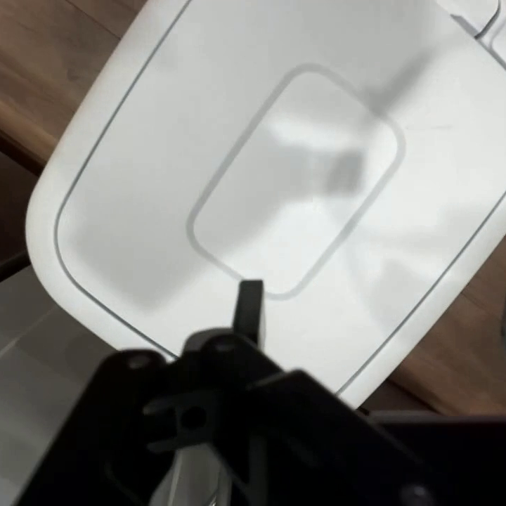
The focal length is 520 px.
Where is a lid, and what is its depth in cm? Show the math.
Location: (304, 162)
Opposite edges: (146, 61), (430, 289)
Span in pixels = sqrt((430 - 146)**2 + (289 - 61)**2) = 364 px
Physical span ~ 26.1 cm
Distance = focal length * physical span / span in pixels = 520 * 26.1 / 364 = 37.3 cm
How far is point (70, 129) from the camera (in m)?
0.385
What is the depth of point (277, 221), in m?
0.384
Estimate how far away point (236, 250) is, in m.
0.389
